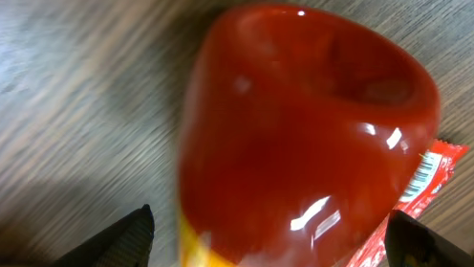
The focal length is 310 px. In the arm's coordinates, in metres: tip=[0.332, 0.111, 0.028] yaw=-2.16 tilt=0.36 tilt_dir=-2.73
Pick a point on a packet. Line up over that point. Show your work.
Packet: at (435, 171)
Going straight down, the gripper lands at: (240, 141)
Offset right in the picture ≈ 0.102 m
Offset up in the picture ≈ -0.040 m
Picture right, in the arm's axes = (cos(yaw), sin(yaw)) = (cos(-2.16), sin(-2.16)) = (-0.556, -0.831)
Picture up, in the arm's axes = (-sin(yaw), cos(yaw)) = (0.831, -0.556)
Move = offset right · picture right + offset up · picture up = 0.102 · (-0.556, -0.831) + (-0.040) · (0.831, -0.556) = (-0.090, -0.063) m
Target = tip + move = (0.332, 0.111) + (-0.090, -0.063) = (0.242, 0.048) m
Length of the move = √((-0.090)² + (-0.063)²) = 0.110 m
Lined up already (within 0.02 m)? 0.110 ≥ 0.02, so no
